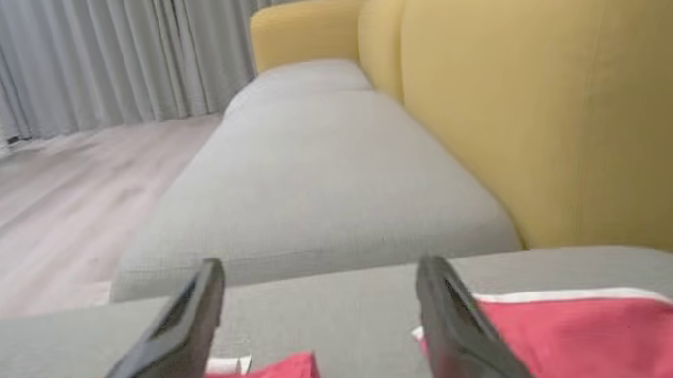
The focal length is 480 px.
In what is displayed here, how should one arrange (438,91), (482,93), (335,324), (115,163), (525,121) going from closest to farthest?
1. (335,324)
2. (525,121)
3. (482,93)
4. (438,91)
5. (115,163)

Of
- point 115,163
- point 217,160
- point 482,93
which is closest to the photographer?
point 482,93

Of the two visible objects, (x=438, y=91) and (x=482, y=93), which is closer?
(x=482, y=93)

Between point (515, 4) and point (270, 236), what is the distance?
450mm

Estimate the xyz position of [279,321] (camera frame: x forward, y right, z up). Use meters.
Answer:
(0.379, -0.046, -0.107)

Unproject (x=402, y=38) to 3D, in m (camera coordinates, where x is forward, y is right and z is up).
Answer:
(1.567, 0.204, 0.472)

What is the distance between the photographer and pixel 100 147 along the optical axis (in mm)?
3004

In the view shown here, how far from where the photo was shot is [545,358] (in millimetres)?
251

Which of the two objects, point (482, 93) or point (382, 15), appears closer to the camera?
point (482, 93)

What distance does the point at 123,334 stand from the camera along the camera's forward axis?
385 mm

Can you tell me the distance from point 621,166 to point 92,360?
0.560 meters

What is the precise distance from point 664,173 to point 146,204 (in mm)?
1726

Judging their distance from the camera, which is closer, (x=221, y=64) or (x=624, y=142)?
(x=624, y=142)

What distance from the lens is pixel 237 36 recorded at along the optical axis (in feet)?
11.679

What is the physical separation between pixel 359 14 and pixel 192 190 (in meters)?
2.132

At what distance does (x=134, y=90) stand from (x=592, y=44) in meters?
3.633

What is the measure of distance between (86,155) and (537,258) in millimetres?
2926

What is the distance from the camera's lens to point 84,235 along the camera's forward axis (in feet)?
5.353

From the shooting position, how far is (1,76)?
351.1cm

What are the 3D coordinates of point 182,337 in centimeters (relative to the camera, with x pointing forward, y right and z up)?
(8.3, -2.8, -2.7)

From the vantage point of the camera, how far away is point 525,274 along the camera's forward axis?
0.437 metres

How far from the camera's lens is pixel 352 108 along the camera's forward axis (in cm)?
126.4

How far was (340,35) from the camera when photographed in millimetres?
2720
